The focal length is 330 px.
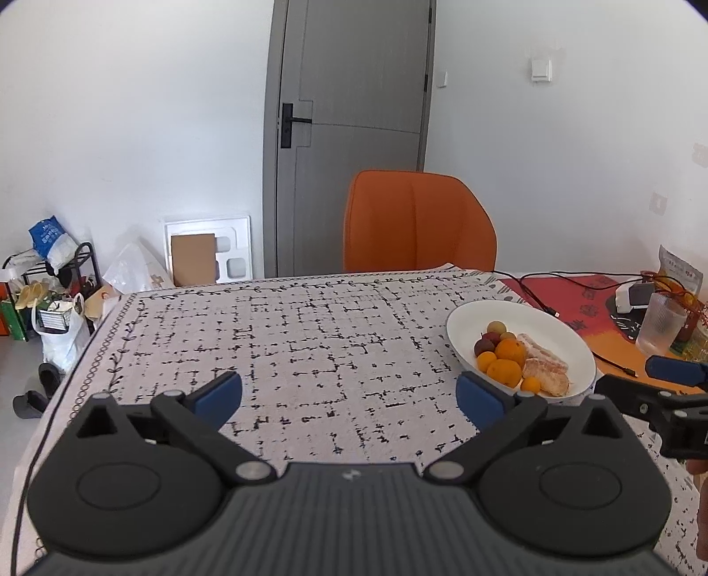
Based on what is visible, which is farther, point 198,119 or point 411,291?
point 198,119

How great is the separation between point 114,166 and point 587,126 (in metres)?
2.036

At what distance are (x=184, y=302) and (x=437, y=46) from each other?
182.8cm

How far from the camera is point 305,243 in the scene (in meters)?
1.771

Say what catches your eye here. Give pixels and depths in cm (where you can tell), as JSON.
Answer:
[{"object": "black-on-white patterned tablecloth", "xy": [309, 345], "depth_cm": 38.6}, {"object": "snack bag", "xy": [679, 270]}, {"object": "ribbed glass tumbler", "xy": [659, 324]}]

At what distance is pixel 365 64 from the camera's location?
55.47 inches

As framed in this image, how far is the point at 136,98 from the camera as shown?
1154mm

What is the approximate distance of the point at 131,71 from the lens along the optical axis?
1066 millimetres

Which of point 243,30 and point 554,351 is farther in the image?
point 243,30

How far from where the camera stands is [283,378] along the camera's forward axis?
33.0 centimetres

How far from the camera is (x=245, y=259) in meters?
1.694

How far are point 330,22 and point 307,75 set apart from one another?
0.338 metres

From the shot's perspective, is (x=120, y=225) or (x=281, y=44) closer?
(x=281, y=44)

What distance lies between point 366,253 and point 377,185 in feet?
0.618

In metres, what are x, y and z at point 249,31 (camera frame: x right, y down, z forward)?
(-0.503, -1.302, 1.172)

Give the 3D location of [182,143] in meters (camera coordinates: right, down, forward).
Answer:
(-0.839, -0.754, 1.354)

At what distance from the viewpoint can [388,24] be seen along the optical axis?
4.321 feet

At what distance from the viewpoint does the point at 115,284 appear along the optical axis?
1.316m
